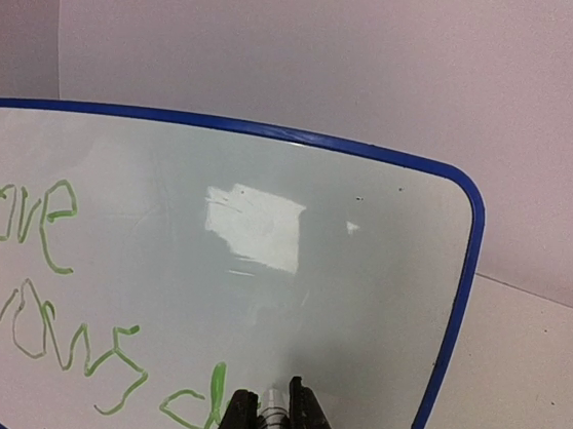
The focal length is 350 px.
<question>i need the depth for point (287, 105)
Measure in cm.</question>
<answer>Maybe 50.5 centimetres.</answer>
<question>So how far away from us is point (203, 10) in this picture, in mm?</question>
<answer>Maybe 489 millimetres.</answer>
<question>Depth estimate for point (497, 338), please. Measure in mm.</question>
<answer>The camera is 337 millimetres from point (497, 338).</answer>
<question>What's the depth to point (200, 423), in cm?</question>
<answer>Maybe 13.7 centimetres.</answer>
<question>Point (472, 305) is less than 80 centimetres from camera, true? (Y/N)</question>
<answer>Y</answer>
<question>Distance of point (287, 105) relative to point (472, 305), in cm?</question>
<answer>That's roughly 37.5 centimetres.</answer>
